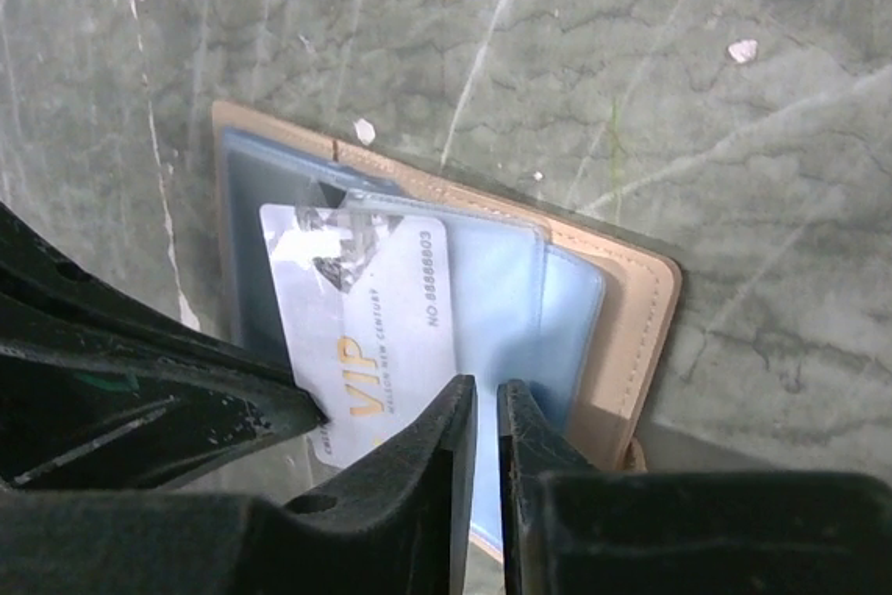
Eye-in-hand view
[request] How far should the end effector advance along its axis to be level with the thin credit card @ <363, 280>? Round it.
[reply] 3 centimetres.
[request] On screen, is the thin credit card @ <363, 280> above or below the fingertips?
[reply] Above.
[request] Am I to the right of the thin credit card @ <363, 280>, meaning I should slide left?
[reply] Yes.
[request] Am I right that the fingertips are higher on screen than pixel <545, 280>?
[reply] No.
